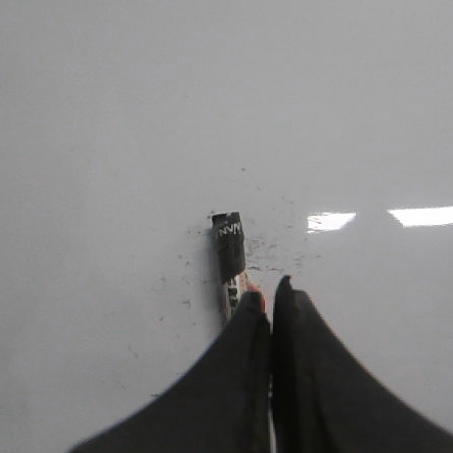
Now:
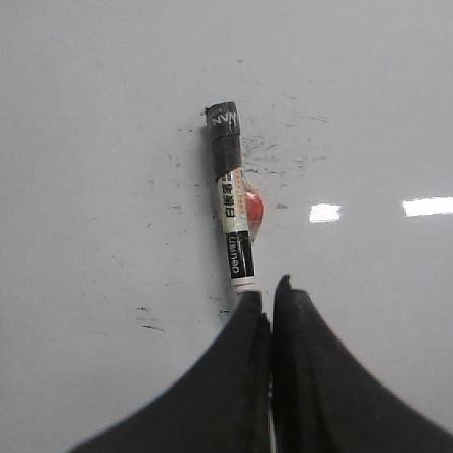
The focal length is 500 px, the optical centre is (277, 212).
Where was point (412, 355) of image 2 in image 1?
hidden
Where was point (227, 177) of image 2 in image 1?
[232, 282]
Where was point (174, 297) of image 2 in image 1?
hidden
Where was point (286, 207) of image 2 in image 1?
hidden
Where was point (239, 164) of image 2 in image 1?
[243, 268]
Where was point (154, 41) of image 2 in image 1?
[166, 151]
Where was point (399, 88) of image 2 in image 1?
[386, 192]
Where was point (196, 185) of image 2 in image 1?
[204, 282]
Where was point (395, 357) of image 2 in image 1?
hidden
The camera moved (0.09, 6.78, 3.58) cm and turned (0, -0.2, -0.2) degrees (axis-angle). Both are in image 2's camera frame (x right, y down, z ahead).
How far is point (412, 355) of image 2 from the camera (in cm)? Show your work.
Match in image 1: hidden, so can't triangulate
Depth ~ 32.1 cm
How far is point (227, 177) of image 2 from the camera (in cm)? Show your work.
Match in image 1: (232, 282)
Lens distortion: small
With the camera's turn undone = (232, 282) rotated by (0, 0.2, 0.2) degrees = (234, 282)
Shift in y = 282 - 177 = 105 px
Pixels from centre = 282 - 212 = 70 px
Depth = (focal length * move down - pixels from centre * move ahead) / shift = (500 * 6.78 - 70 * 3.58) / 105 = (3390 - 250.6) / 105 = 3139.4 / 105 = 29.9 cm
